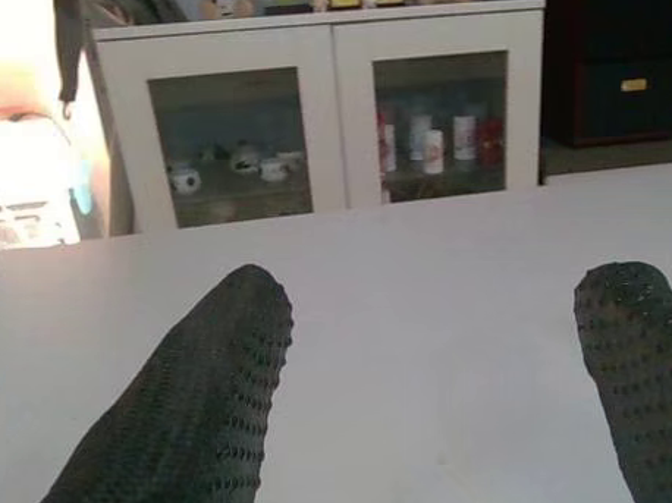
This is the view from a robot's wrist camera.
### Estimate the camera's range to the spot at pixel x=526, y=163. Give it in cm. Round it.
102 cm.

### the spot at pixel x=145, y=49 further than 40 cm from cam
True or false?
True.

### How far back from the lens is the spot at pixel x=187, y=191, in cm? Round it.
101 cm.

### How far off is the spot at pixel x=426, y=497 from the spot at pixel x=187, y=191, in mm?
877 mm.

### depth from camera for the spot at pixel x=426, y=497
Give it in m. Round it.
0.20 m.

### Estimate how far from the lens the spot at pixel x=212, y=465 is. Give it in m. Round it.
0.07 m.

